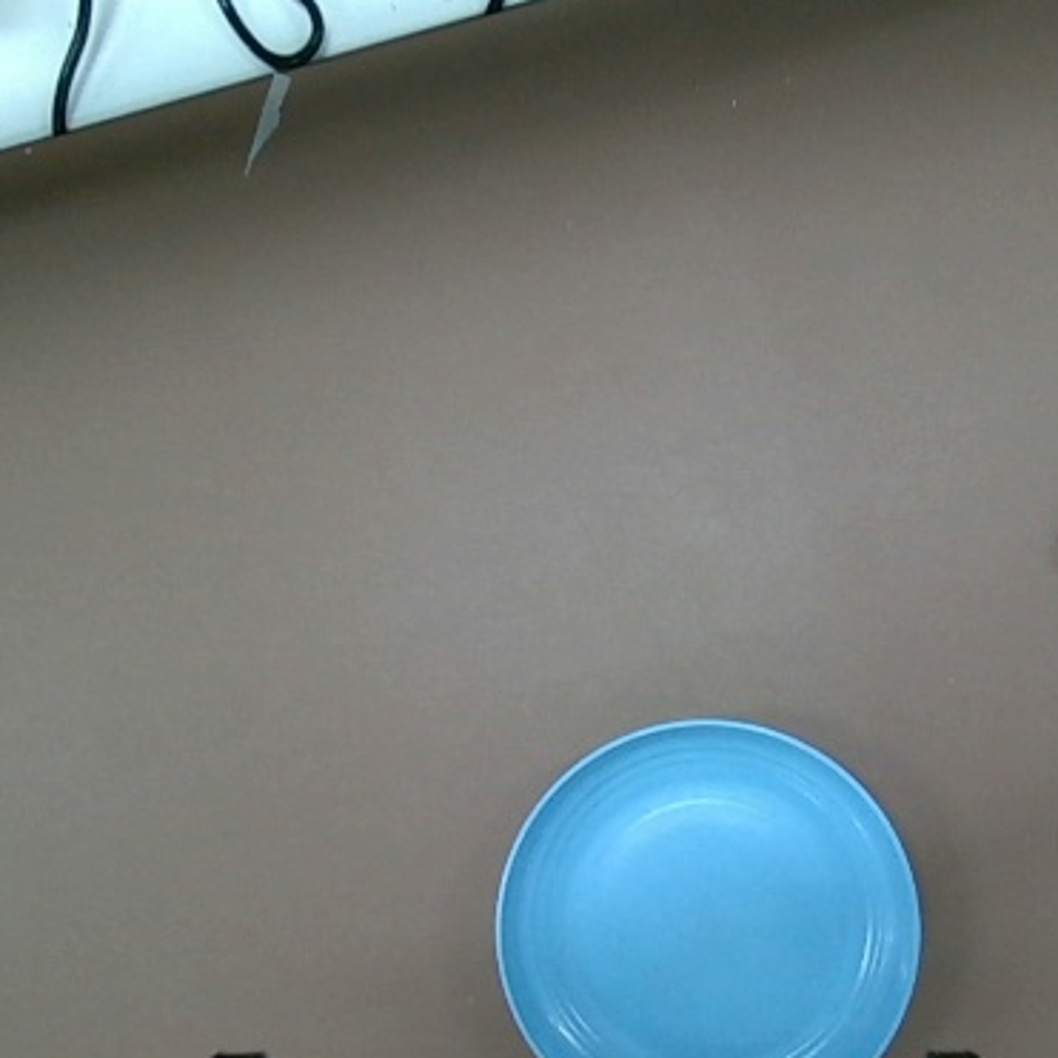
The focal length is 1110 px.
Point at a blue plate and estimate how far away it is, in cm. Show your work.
Position in the image: (708, 916)
Endpoints: (497, 931), (919, 931)
Size in pixels = 919 - 497 = 422 px
True size ≈ 19.9 cm
Depth = focal length × true size / size in pixels = 1110 × 19.9 / 422 = 52.3 cm
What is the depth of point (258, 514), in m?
0.553
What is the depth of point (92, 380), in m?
0.558
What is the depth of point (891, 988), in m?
0.517
